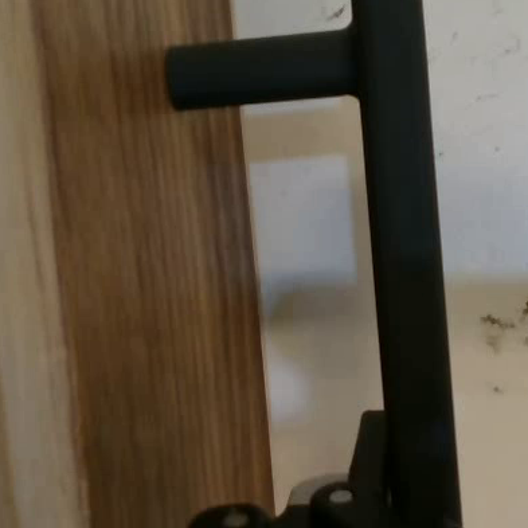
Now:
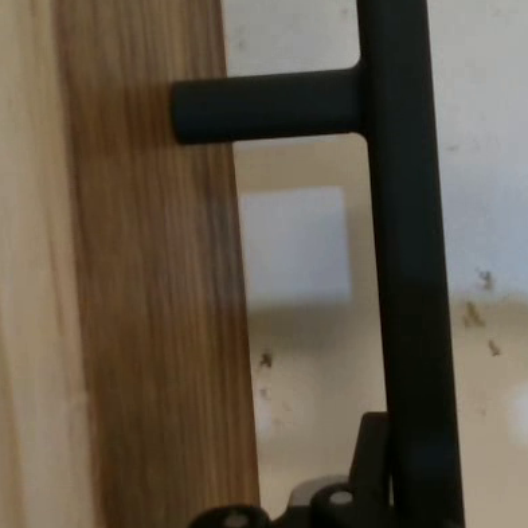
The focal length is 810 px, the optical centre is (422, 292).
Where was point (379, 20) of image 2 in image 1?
moved
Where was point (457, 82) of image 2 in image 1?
out of view
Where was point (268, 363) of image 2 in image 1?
out of view
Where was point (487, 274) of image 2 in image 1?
out of view
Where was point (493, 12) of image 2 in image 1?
out of view
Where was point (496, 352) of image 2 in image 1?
out of view
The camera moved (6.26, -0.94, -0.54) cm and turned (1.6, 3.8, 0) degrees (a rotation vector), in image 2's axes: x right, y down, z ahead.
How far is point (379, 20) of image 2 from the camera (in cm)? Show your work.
In image 1: it moved, so can't triangulate
Estimated depth ≈ 15.0 cm
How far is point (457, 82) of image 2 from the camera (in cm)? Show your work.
In image 1: out of view, so can't triangulate
Estimated depth ≈ 24.0 cm
